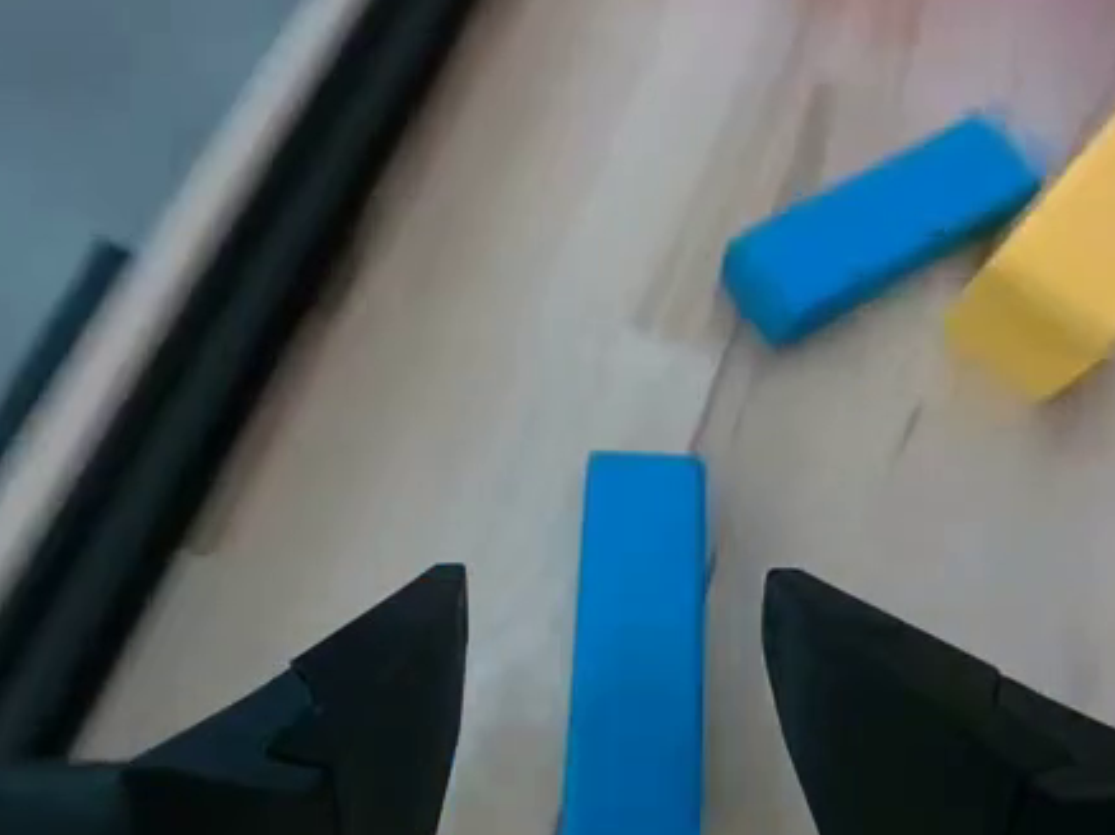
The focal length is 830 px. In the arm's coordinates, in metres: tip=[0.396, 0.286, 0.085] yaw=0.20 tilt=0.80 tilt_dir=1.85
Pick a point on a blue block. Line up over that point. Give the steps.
Blue block: at (642, 640)
Spot straight below the gripper: (623, 675)
Error right in the image ≈ 0.005 m
Error up in the image ≈ 0.007 m
Image right, in the arm's axes = (cos(yaw), sin(yaw)) = (cos(0.20), sin(0.20)) = (0.980, 0.199)
Image up, in the arm's axes = (-sin(yaw), cos(yaw)) = (-0.199, 0.980)
Move = error right * image right + error up * image up = 0.005 * (0.980, 0.199) + 0.007 * (-0.199, 0.980) = (0.004, 0.008) m
Goal = tip + move = (0.396, 0.286) + (0.004, 0.008) = (0.400, 0.294) m
Distance to move = sqrt(0.004^2 + 0.008^2) = 0.009 m
Lined up before the move (within 0.02 m)? 0.009 < 0.02, so yes
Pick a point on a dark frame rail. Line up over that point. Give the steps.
Dark frame rail: at (207, 375)
Spot straight below the gripper: (623, 675)
Error right in the image ≈ -0.085 m
Error up in the image ≈ 0.063 m
Image right, in the arm's axes = (cos(yaw), sin(yaw)) = (cos(0.20), sin(0.20)) = (0.980, 0.199)
Image up, in the arm's axes = (-sin(yaw), cos(yaw)) = (-0.199, 0.980)
Move = error right * image right + error up * image up = -0.085 * (0.980, 0.199) + 0.063 * (-0.199, 0.980) = (-0.096, 0.045) m
Goal = tip + move = (0.396, 0.286) + (-0.096, 0.045) = (0.300, 0.331) m
Distance to move = sqrt((-0.096)^2 + 0.045^2) = 0.106 m
Lined up before the move (within 0.02 m)? 0.106 >= 0.02, so no
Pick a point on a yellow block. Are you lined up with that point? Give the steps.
Yellow block: at (1100, 235)
Spot straight below the gripper: (623, 675)
Error right in the image ≈ 0.104 m
Error up in the image ≈ 0.086 m
Image right, in the arm's axes = (cos(yaw), sin(yaw)) = (cos(0.20), sin(0.20)) = (0.980, 0.199)
Image up, in the arm's axes = (-sin(yaw), cos(yaw)) = (-0.199, 0.980)
Move = error right * image right + error up * image up = 0.104 * (0.980, 0.199) + 0.086 * (-0.199, 0.980) = (0.085, 0.105) m
Goal = tip + move = (0.396, 0.286) + (0.085, 0.105) = (0.481, 0.391) m
Distance to move = sqrt(0.085^2 + 0.105^2) = 0.135 m
Lined up (within 0.02 m)? 0.135 >= 0.02, so no
